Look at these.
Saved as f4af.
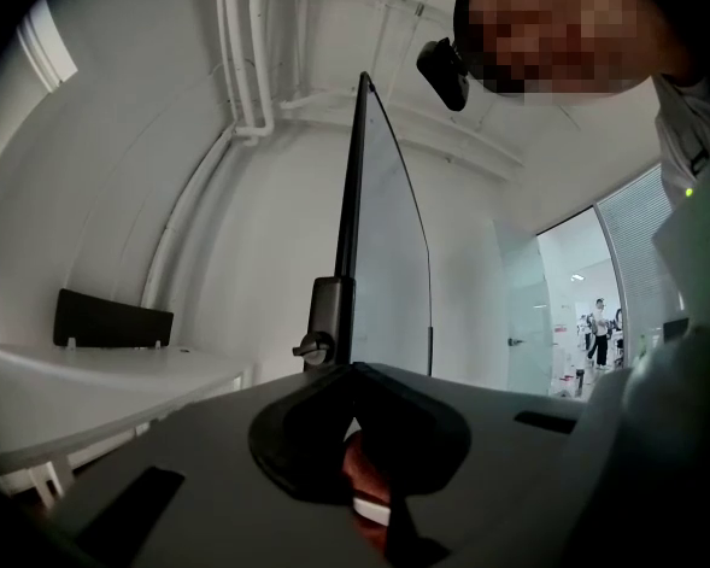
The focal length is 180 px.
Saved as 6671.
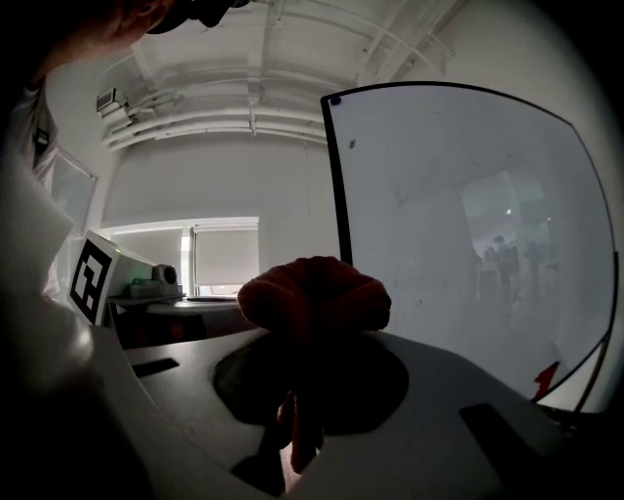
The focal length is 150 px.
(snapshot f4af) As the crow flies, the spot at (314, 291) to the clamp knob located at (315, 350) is five centimetres.
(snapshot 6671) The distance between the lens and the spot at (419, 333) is nineteen centimetres.
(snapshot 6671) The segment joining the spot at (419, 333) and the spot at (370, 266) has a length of fifteen centimetres.
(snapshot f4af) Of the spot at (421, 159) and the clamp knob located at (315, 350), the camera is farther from the spot at (421, 159).
